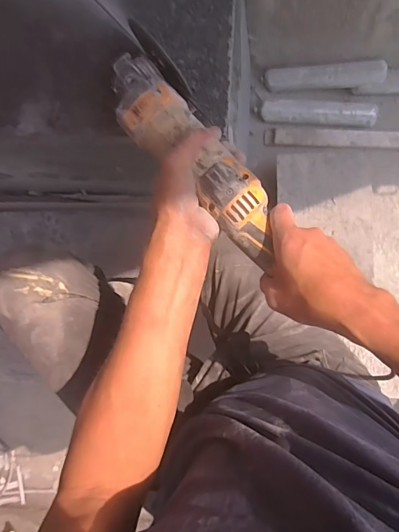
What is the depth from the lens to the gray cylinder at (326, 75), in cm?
83.1
